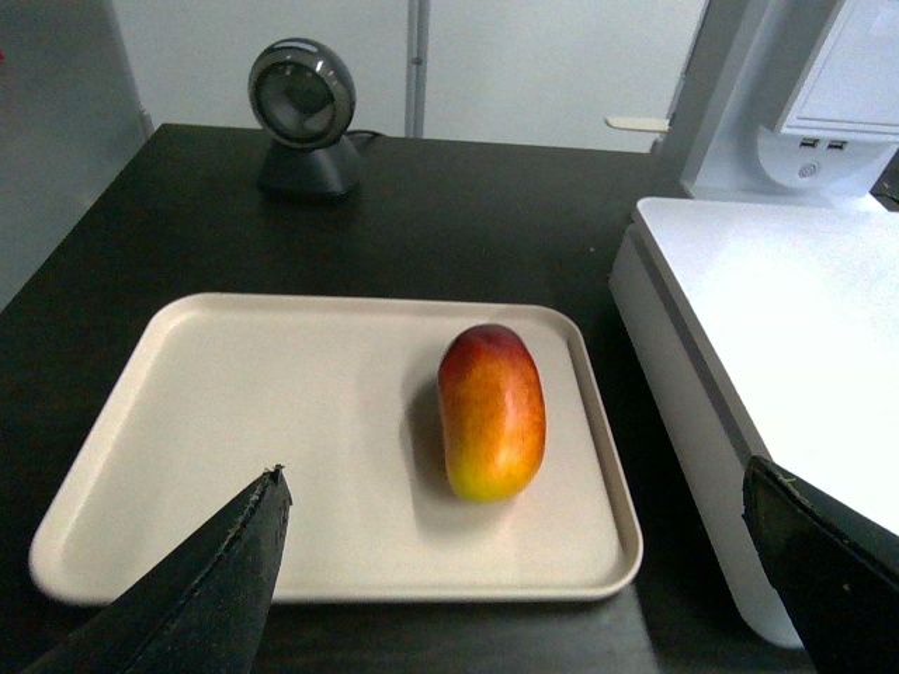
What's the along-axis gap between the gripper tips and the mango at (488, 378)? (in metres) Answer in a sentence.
The mango at (488, 378) lies ahead of the gripper tips, along the gripper axis, by 0.181 m.
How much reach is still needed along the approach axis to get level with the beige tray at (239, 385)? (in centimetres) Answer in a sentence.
The forward offset of the beige tray at (239, 385) from the gripper's fingertips along the tool axis is 22.6 cm.
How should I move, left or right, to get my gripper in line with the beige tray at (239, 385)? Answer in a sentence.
To center on the beige tray at (239, 385), the arm must translate left.
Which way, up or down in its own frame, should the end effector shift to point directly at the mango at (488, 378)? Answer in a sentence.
For pointing at the mango at (488, 378), the required vertical shift in the gripper's own frame is down.
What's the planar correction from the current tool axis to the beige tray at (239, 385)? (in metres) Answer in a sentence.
The sideways and vertical offset from the gripper's axis to the beige tray at (239, 385) is 0.150 m to the left and 0.134 m down.
